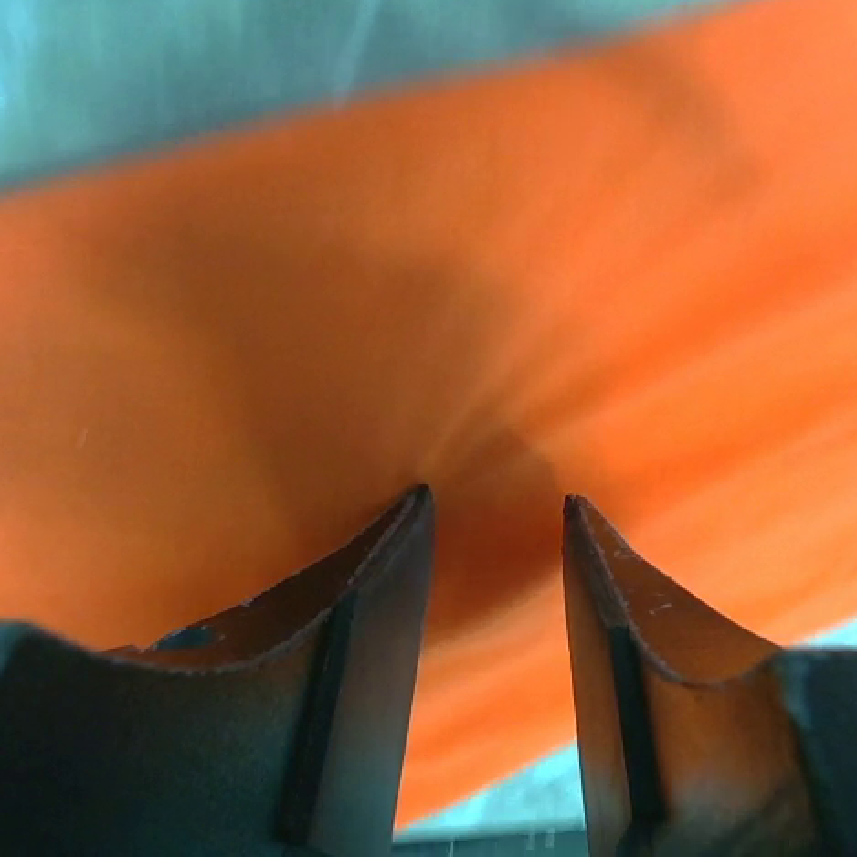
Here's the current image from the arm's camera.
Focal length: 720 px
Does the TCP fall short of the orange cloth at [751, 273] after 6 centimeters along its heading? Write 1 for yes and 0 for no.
0
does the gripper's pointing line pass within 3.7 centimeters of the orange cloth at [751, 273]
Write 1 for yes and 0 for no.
0
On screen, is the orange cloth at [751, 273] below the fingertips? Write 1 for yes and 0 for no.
0
